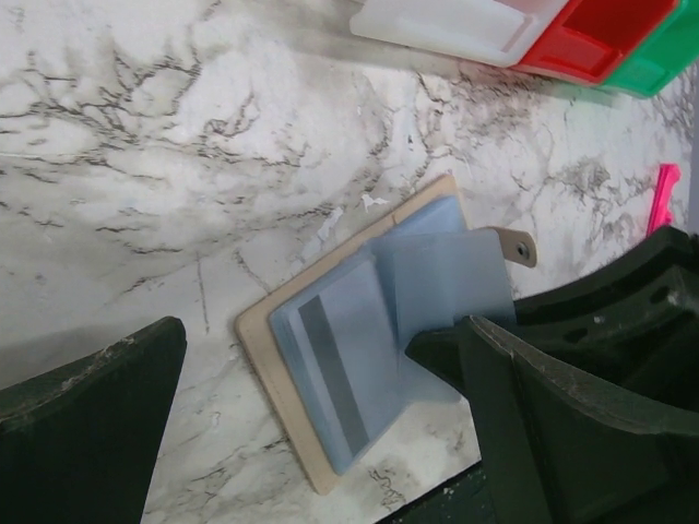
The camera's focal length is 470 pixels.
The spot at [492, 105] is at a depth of 30.9 cm.
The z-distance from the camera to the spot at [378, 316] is 23.7 cm.
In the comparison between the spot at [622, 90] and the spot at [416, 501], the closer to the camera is the spot at [416, 501].
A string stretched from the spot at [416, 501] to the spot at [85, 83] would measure 27.2 cm.
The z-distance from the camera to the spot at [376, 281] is 23.5 cm.
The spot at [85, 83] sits 15.1 cm from the camera.
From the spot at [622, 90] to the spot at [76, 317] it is 40.6 cm.
